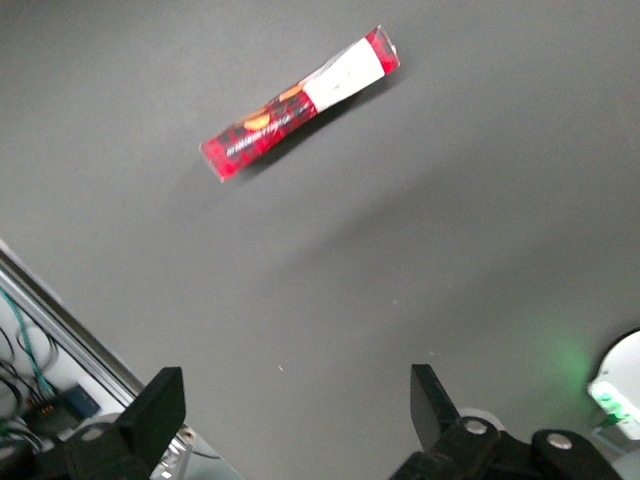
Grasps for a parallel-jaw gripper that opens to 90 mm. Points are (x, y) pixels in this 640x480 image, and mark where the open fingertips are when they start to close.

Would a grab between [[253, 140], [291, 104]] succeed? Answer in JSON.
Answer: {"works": false, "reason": "too_narrow"}

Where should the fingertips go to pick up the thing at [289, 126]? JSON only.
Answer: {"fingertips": [[284, 79], [313, 128]]}

